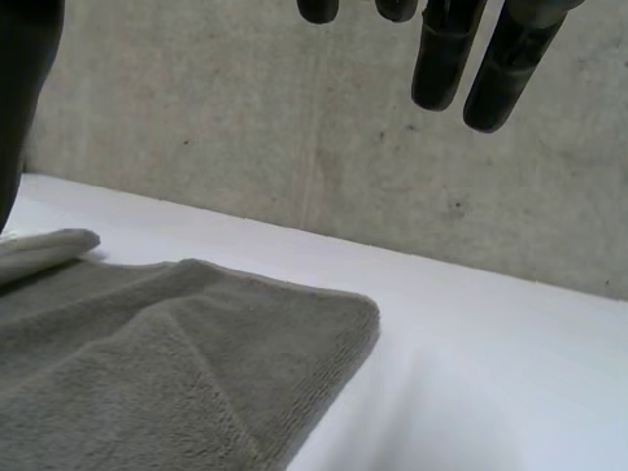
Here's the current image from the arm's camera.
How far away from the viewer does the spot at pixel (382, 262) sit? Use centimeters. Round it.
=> Looking through the camera, the spot at pixel (382, 262) is about 66 cm away.
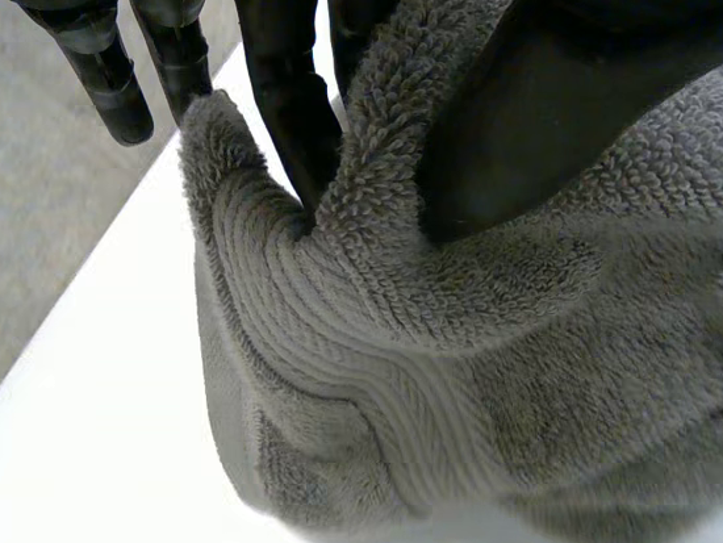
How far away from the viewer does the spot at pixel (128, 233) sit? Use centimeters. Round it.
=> Looking through the camera, the spot at pixel (128, 233) is about 61 cm away.
